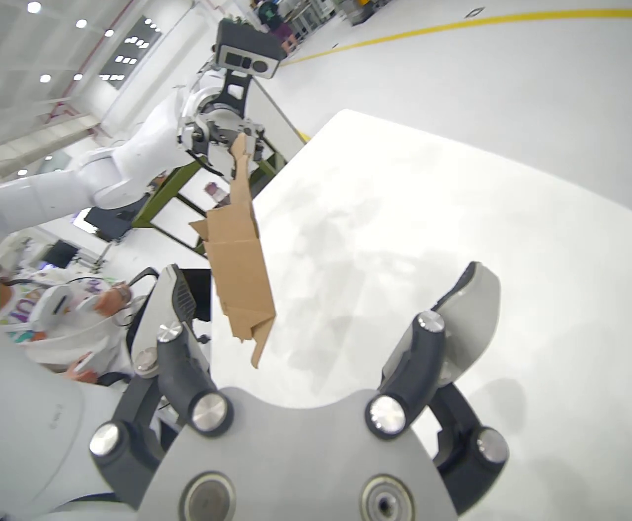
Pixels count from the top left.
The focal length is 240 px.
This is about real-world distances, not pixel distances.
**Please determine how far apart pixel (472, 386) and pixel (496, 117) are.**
135 cm

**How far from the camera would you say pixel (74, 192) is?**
42 cm

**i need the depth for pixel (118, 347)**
76 cm

